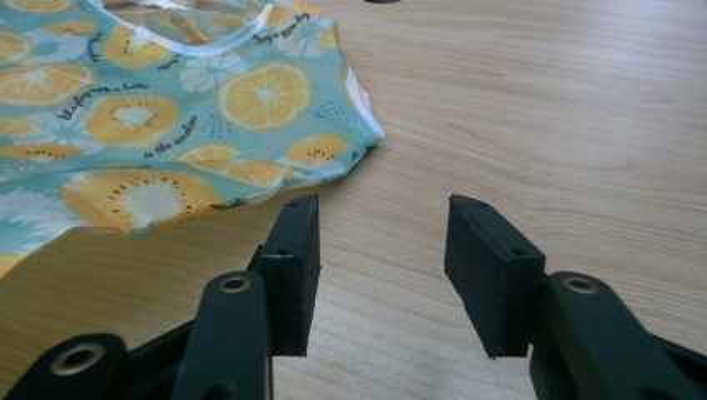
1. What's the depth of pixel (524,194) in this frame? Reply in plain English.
Maybe 18.1 centimeters.
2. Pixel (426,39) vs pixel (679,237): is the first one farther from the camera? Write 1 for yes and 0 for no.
1
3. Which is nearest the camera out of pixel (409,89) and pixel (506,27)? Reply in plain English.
That's pixel (409,89).
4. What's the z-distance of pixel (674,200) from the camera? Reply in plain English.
The camera is 17.4 centimeters from pixel (674,200).
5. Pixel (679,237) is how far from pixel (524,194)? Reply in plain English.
~6.7 centimeters
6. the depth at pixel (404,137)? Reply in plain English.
It's 20.8 centimeters away.
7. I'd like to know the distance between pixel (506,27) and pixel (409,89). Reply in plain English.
Best guess: 10.7 centimeters.
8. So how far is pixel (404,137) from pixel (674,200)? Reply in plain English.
13.5 centimeters
